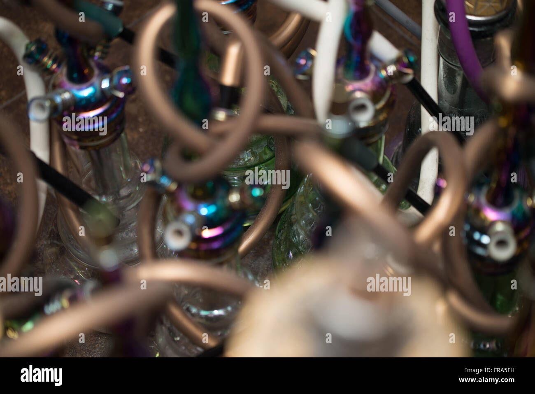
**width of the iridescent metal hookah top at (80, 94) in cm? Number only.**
8.9

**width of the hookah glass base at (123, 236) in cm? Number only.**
12.4

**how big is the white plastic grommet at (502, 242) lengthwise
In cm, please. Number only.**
2.7

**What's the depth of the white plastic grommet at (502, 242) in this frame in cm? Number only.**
63.1

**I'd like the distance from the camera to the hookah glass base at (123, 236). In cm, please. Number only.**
85.2

